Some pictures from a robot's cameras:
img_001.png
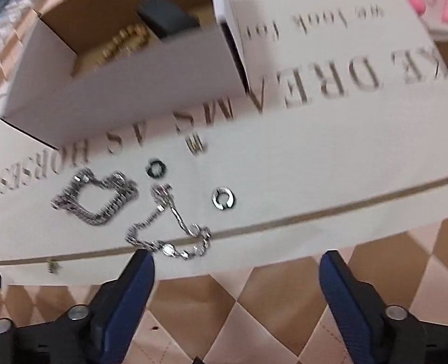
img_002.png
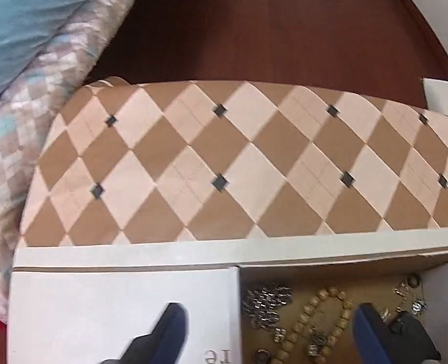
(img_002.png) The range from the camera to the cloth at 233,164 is 28 centimeters.
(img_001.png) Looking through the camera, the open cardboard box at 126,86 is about 17 centimeters away.
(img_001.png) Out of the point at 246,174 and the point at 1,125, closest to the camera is the point at 246,174.
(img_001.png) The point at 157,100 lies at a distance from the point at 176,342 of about 16 centimeters.
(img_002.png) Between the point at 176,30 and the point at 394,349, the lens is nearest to the point at 394,349.
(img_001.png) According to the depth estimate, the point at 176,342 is 16 centimeters from the camera.
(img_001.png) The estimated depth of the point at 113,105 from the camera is 18 centimeters.
